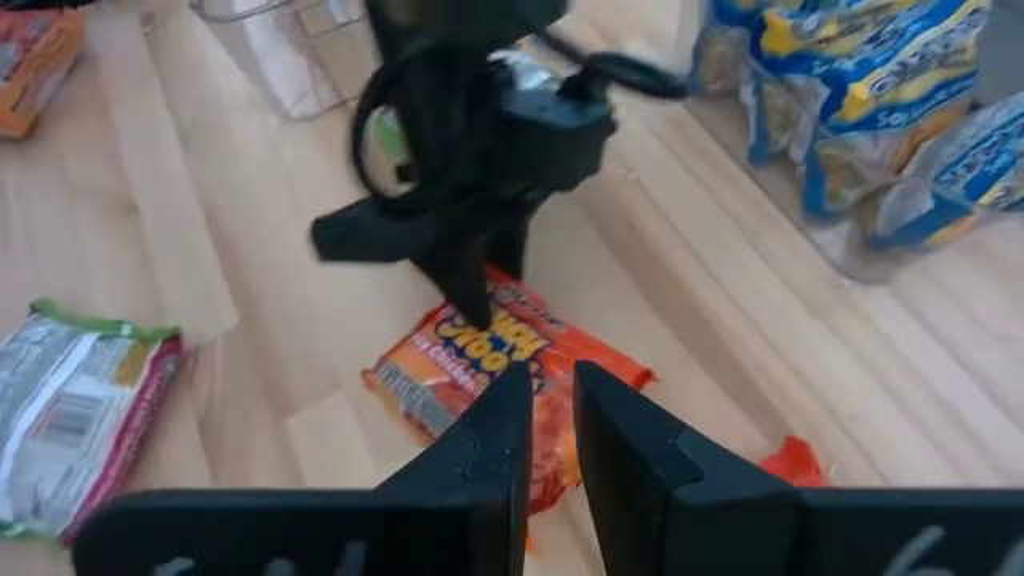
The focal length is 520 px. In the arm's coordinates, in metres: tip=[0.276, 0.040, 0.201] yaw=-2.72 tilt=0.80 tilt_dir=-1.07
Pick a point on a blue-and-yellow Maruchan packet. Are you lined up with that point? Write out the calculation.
Blue-and-yellow Maruchan packet: at (962, 184)
Where the gripper would land if lowered straight down: (558, 479)
Error right in the image: about 0.230 m
Error up in the image: about 0.146 m
Image right, in the arm's axes = (cos(yaw), sin(yaw)) = (cos(-2.72), sin(-2.72)) = (-0.912, -0.409)
Image up, in the arm's axes = (-sin(yaw), cos(yaw)) = (0.409, -0.912)
Move = error right * image right + error up * image up = 0.230 * (-0.912, -0.409) + 0.146 * (0.409, -0.912) = (-0.150, -0.227) m
Target = tip + move = (0.276, 0.040) + (-0.150, -0.227) = (0.126, -0.187) m
Distance to move = sqrt((-0.150)^2 + (-0.227)^2) = 0.272 m
Lined up (within 0.02 m)? 0.272 >= 0.02, so no
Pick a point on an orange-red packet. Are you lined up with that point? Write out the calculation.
Orange-red packet: at (450, 359)
Where the gripper would land if lowered straight down: (558, 479)
Error right in the image: about -0.060 m
Error up in the image: about 0.063 m
Image right, in the arm's axes = (cos(yaw), sin(yaw)) = (cos(-2.72), sin(-2.72)) = (-0.912, -0.409)
Image up, in the arm's axes = (-sin(yaw), cos(yaw)) = (0.409, -0.912)
Move = error right * image right + error up * image up = -0.060 * (-0.912, -0.409) + 0.063 * (0.409, -0.912) = (0.080, -0.033) m
Target = tip + move = (0.276, 0.040) + (0.080, -0.033) = (0.356, 0.007) m
Distance to move = sqrt(0.080^2 + (-0.033)^2) = 0.087 m
Lined up (within 0.02 m)? 0.087 >= 0.02, so no
